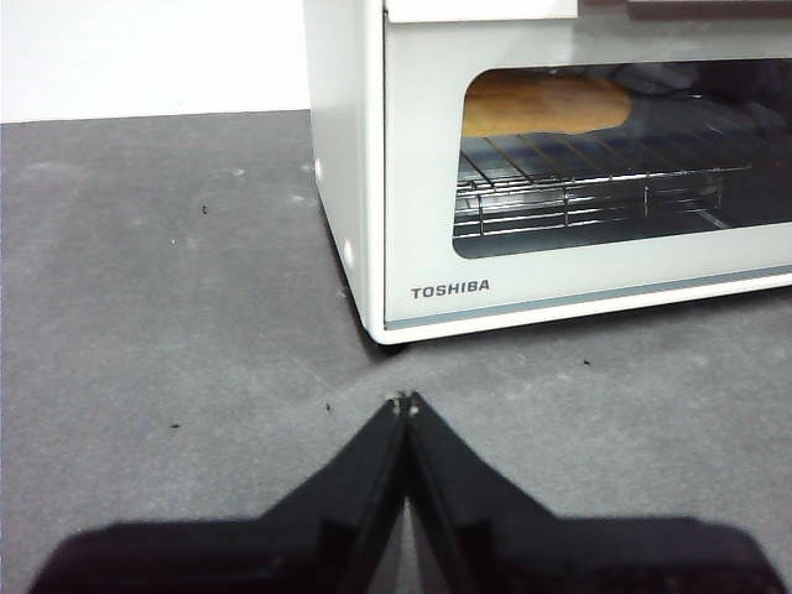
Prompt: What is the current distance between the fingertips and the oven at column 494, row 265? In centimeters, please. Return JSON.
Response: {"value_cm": 16.6}

